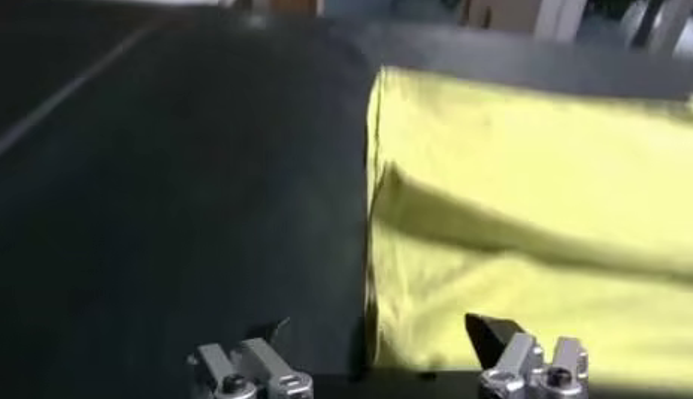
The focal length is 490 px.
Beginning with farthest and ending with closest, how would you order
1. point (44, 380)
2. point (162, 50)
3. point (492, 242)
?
point (162, 50), point (492, 242), point (44, 380)

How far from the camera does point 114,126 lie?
0.40 meters

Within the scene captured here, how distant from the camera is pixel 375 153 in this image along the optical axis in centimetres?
39.3

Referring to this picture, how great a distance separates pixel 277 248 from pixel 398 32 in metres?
0.40

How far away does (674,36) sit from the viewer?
1.43m

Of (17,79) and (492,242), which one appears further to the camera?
(17,79)

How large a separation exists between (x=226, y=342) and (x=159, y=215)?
0.368 feet

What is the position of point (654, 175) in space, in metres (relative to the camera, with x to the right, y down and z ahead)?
(0.248, -0.019, 0.385)

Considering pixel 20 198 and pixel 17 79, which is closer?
pixel 20 198

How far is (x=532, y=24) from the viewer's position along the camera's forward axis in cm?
122.5

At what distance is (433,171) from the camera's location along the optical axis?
1.219 ft

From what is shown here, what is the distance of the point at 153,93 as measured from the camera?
1.470 feet

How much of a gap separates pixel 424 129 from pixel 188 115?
0.20 metres

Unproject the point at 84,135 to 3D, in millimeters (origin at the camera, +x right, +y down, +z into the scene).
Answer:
(-205, -50, 390)

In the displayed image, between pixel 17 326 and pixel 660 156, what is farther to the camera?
pixel 660 156

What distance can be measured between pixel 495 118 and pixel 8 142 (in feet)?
1.30

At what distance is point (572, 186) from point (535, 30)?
3.222 feet

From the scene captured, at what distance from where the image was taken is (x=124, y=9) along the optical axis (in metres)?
0.60

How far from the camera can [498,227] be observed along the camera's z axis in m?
0.31

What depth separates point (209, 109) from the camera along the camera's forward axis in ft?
1.42

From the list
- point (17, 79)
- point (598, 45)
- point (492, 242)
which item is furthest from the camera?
point (598, 45)

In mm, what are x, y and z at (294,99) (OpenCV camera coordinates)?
(-47, -92, 457)

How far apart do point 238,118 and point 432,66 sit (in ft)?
0.75
